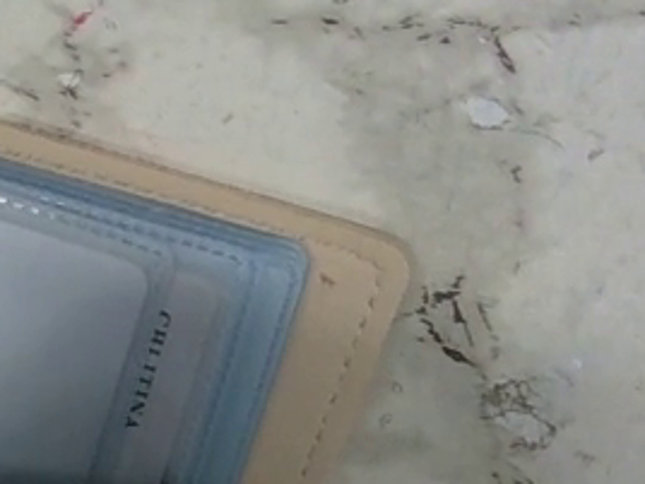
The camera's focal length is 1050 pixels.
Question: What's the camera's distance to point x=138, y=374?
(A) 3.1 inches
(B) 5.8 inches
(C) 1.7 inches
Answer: (B) 5.8 inches

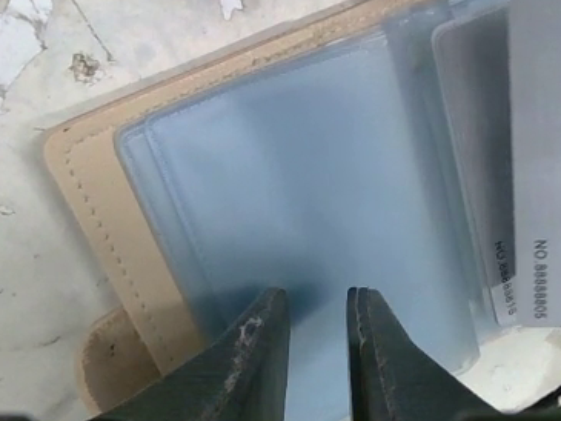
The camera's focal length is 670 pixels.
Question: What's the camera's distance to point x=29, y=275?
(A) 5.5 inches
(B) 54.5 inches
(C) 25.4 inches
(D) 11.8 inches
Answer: (A) 5.5 inches

